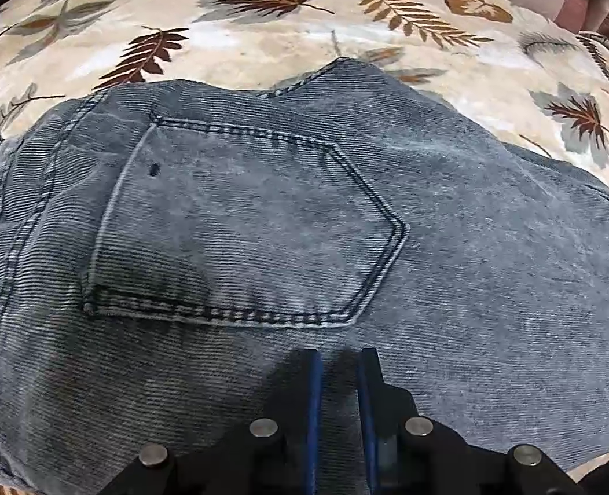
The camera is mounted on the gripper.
<question>Which of the surface at (420, 494) and the surface at (560, 216) is at the front, depth-wise? Answer in JSON.</question>
<answer>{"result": "surface at (420, 494)"}</answer>
<question>Which one's nearer, the surface at (53, 275) or the surface at (565, 49)? Answer in JSON.</question>
<answer>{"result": "surface at (53, 275)"}</answer>
<question>What's the depth to the surface at (46, 198)? (in centimetres) Answer in JSON.</question>
<answer>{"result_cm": 12.4}</answer>
<question>camera to the surface at (65, 424) distance pls
(in centimetres) Answer in JSON.</question>
<answer>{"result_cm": 8.6}</answer>
<question>Is distance camera to the surface at (189, 425) smaller than 7 centimeters? Answer in JSON.</question>
<answer>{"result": false}</answer>
